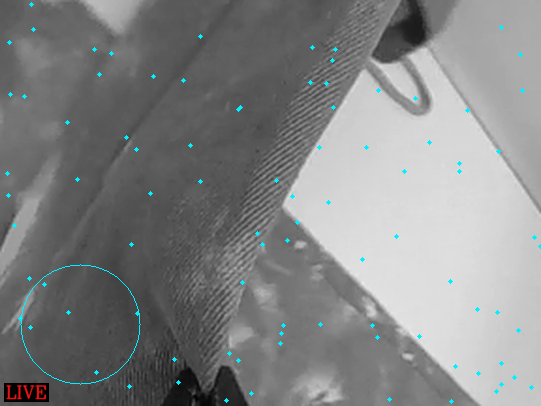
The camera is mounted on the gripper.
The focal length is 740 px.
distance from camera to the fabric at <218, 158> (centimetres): 16.4
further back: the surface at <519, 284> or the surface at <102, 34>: surface at <519, 284>
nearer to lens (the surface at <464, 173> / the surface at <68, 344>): surface at <68, 344>
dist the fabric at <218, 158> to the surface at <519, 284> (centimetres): 50.3
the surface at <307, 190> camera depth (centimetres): 45.9
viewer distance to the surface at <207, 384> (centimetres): 13.0
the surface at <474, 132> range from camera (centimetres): 62.9
